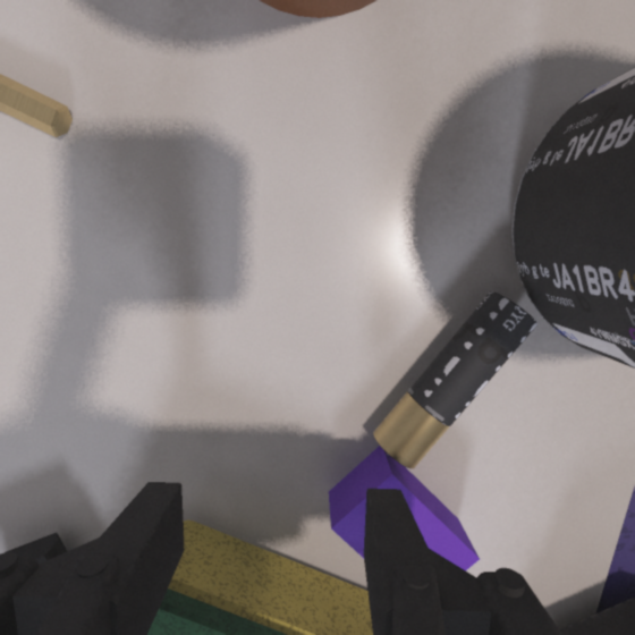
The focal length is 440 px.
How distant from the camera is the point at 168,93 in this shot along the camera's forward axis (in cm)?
11.1

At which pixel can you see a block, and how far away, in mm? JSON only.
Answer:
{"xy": [418, 497], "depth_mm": 115}

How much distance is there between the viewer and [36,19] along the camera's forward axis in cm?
10.7

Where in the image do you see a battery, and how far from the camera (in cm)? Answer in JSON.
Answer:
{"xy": [454, 379], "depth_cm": 11.0}

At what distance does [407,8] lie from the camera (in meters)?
0.108

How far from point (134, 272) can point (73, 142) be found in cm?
3.6

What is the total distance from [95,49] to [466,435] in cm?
14.2

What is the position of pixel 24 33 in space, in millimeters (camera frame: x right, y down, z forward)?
(-72, -70, 108)

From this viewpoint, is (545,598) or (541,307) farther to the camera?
(545,598)

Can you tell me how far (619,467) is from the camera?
130 mm

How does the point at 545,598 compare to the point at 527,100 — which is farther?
the point at 545,598

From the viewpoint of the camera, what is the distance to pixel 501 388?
12.5cm

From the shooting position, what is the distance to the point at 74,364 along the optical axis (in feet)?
0.402

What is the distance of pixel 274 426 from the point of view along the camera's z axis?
0.126 metres

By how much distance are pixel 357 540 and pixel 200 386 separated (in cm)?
5.9

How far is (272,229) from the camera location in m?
0.117

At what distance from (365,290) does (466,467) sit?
0.200 ft

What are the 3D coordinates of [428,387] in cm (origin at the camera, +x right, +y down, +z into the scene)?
(2.9, 1.8, 11.3)

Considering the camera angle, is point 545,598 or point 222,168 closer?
point 222,168
